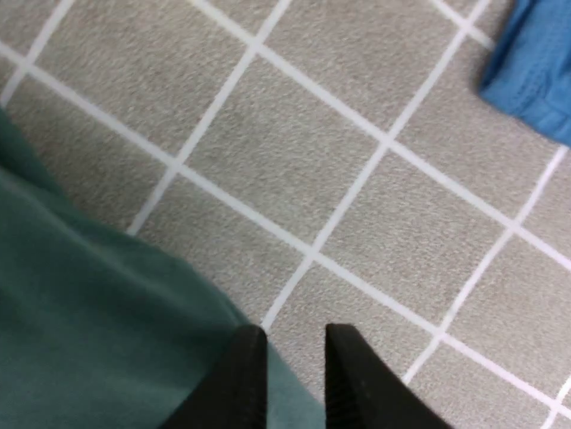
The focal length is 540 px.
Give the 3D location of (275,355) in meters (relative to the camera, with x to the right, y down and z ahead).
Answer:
(-0.003, 0.041, 0.156)

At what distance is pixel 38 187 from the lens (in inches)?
5.50

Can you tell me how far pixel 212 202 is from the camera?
15.1cm

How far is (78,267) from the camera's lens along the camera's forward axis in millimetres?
135

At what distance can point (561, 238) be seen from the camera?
167 mm

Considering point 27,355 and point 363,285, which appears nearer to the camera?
point 27,355

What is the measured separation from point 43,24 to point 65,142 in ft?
0.100

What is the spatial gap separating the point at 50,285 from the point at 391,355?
0.322 ft

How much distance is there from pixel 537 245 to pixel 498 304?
0.070ft

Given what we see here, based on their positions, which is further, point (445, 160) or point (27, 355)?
point (445, 160)

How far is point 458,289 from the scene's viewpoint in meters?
0.164

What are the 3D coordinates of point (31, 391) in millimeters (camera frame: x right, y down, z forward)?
(-65, 45, 136)

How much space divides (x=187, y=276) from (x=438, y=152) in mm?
80

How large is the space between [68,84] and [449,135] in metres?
0.107

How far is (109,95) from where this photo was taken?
14.4 cm

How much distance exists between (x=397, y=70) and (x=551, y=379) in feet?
0.354

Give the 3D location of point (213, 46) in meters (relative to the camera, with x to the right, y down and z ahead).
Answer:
(-0.019, -0.045, 0.147)

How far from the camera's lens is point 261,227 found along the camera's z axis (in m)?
0.153

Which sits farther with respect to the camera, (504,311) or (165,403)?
(504,311)

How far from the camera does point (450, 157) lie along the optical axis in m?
0.159

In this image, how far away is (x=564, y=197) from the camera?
0.543ft
